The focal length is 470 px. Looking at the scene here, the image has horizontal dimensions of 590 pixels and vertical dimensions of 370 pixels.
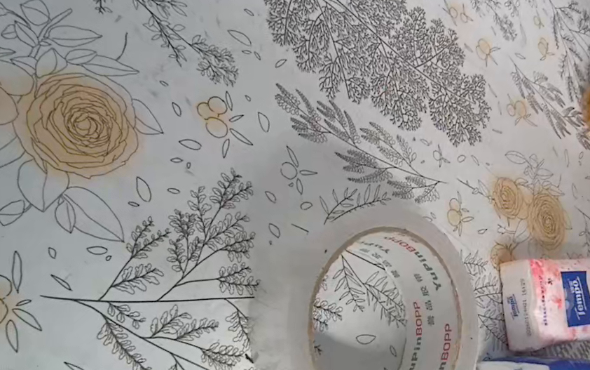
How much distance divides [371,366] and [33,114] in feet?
0.571

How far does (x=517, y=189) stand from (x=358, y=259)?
0.139m

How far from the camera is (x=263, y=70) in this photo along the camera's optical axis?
0.822ft

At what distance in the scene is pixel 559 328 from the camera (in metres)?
0.252

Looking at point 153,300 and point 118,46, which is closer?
point 153,300

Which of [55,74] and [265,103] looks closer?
[55,74]

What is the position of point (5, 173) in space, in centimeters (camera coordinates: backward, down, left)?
(-19.9, -0.1, 10.0)

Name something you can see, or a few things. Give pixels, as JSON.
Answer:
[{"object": "clear tape roll", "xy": [451, 314]}]

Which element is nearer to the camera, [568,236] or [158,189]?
[158,189]

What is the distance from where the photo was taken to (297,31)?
264 millimetres

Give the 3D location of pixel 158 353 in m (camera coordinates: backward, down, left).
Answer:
(-0.200, 0.065, 0.053)

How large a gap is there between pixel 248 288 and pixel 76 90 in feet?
0.322

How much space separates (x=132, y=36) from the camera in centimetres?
23.0

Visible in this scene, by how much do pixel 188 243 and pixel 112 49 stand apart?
8.0cm

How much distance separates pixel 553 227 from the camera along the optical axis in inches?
12.33

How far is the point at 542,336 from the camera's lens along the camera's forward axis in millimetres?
247

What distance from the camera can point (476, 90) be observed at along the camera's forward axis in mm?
310

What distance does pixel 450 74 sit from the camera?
0.997ft
